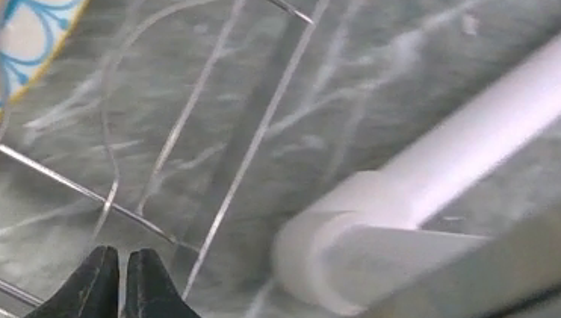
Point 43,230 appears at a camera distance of 23 cm.
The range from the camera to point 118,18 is 24 cm.
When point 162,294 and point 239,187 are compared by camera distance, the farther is point 239,187.
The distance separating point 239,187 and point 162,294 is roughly 15 cm.
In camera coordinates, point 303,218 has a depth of 23 cm.
